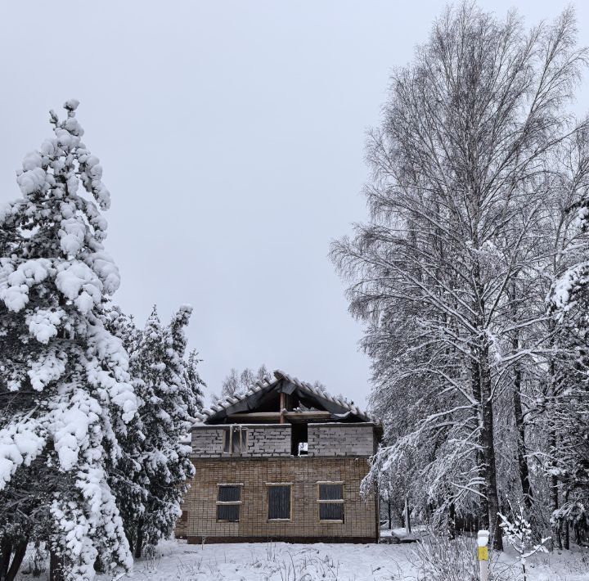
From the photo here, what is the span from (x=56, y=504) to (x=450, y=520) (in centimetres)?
1044

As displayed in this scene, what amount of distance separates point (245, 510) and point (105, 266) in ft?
41.4

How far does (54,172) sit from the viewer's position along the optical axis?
12.6m

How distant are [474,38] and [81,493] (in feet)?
47.1

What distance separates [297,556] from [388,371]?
601cm

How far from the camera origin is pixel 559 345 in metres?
14.7

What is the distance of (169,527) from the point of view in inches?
731

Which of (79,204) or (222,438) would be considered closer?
(79,204)

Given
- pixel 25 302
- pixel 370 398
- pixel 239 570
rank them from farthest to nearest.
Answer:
pixel 370 398, pixel 239 570, pixel 25 302

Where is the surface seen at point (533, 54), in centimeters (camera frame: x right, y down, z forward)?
(616, -608, 1520)

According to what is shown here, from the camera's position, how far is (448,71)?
15.9 m

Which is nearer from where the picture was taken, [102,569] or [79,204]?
[79,204]

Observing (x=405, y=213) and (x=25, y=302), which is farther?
(x=405, y=213)

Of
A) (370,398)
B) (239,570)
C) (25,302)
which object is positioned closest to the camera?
(25,302)

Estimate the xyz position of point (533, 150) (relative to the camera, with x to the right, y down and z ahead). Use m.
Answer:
(6.16, -3.59, 15.20)

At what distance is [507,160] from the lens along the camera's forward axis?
50.3ft

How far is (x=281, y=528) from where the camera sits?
2103 centimetres

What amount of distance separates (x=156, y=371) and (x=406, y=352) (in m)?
8.26

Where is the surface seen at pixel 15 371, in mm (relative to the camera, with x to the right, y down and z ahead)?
(-5528, 1615, 11711)

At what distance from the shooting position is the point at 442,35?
1600 centimetres

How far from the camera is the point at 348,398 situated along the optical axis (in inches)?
939

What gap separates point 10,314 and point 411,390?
488 inches

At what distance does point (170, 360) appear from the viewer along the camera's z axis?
19.6 meters
